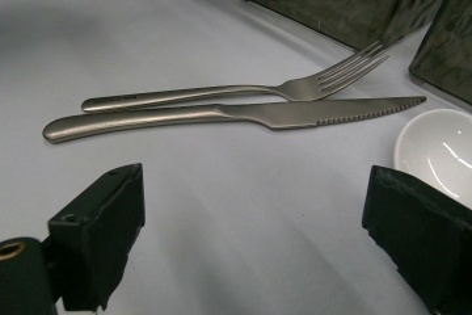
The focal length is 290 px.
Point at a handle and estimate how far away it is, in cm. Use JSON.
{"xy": [74, 127], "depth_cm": 17.2}
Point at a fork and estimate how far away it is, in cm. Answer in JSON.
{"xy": [311, 88], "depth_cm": 17.9}
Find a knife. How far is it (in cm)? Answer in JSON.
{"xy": [287, 114], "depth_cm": 16.5}
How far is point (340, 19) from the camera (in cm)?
20.0
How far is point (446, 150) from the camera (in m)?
0.129
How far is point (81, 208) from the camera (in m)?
0.066
